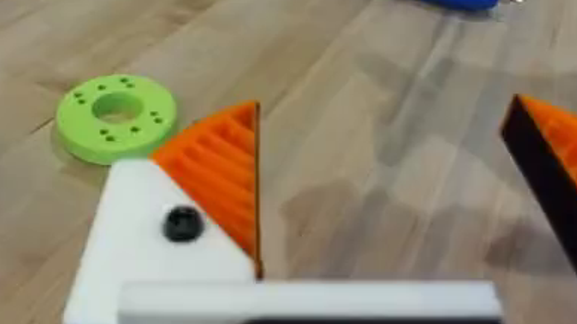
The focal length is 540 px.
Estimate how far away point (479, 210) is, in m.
0.38
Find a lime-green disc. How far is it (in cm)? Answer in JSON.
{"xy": [116, 112], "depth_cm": 42.6}
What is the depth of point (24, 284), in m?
0.31
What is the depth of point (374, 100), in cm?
47.3
